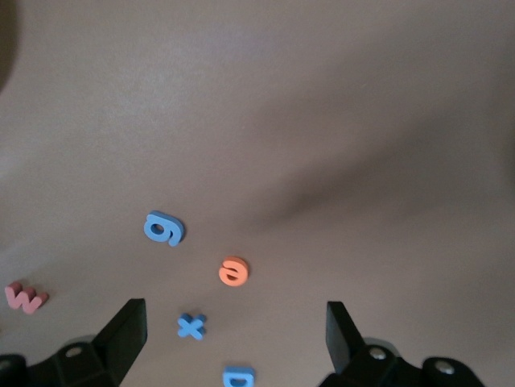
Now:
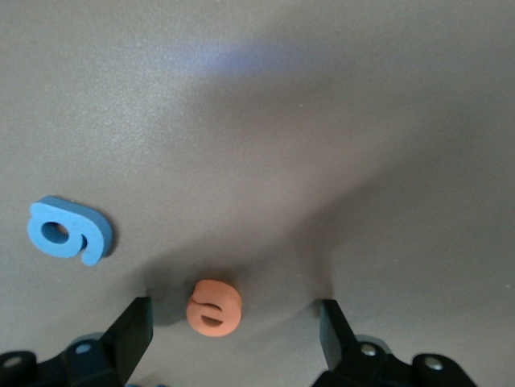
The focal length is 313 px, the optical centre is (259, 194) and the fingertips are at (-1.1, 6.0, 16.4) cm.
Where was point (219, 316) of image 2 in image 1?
[236, 275]
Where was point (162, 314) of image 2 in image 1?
[206, 272]
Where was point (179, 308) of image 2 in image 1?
[215, 270]
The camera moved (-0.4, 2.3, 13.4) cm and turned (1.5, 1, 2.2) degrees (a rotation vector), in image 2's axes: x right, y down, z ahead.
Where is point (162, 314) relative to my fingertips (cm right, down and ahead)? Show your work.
In image 1: (206, 272)
Lens distortion: small
Corrected for the turn = (206, 272) rotated by (-1.5, -1, -2.2) degrees = (203, 283)
Parallax in x = 203 - 162 = 41 px
Pixels from centre = 203 - 259 = -56 px
Depth = (focal length × move right - pixels from centre × move ahead) / parallax = (313 × (-0.4) - (-56) × 13.4) / 41 = (-125.2 - (-750.4)) / 41 = 625.2 / 41 = 15.2 cm
Right of the camera = (x - centre x) × depth / focal length = (162 - 259) × 15.2 / 313 = -4.7 cm
Down from the camera = (y - centre y) × depth / focal length = (314 - 194) × 15.2 / 313 = 5.8 cm
From the fingertips = (right, down, depth) - fingertips = (-4.7, 5.8, 15.2) - (-1.1, 6.0, 16.4) = (-3.6, -0.2, -1.2) cm
Would closing now pinch that exact spot? maybe
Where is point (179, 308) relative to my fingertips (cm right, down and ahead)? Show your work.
In image 1: (215, 270)
Lens distortion: small
Corrected for the turn = (215, 270) rotated by (-1.5, -1, -2.2) degrees = (212, 281)
Parallax in x = 212 - 179 = 33 px
Pixels from centre = 212 - 259 = -47 px
Depth = (focal length × move right - pixels from centre × move ahead) / parallax = (313 × (-0.4) - (-47) × 13.4) / 33 = (-125.2 - (-629.8)) / 33 = 504.6 / 33 = 15.3 cm
Right of the camera = (x - centre x) × depth / focal length = (179 - 259) × 15.3 / 313 = -3.9 cm
Down from the camera = (y - centre y) × depth / focal length = (308 - 194) × 15.3 / 313 = 5.6 cm
From the fingertips = (right, down, depth) - fingertips = (-3.9, 5.6, 15.3) - (-1.1, 6.0, 16.4) = (-2.8, -0.4, -1.1) cm
Would closing now pinch that exact spot? maybe
